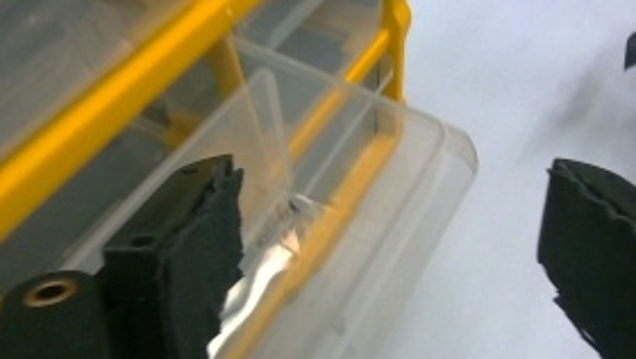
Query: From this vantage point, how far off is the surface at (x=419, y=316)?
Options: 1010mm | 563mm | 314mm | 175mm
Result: 314mm
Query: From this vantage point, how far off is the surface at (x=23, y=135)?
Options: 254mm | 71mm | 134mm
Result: 134mm
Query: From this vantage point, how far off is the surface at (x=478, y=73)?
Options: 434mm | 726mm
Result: 434mm
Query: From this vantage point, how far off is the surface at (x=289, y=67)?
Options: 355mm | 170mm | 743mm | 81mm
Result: 170mm
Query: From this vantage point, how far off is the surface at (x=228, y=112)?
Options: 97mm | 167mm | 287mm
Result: 167mm
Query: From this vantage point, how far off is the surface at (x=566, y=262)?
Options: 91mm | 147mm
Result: 91mm
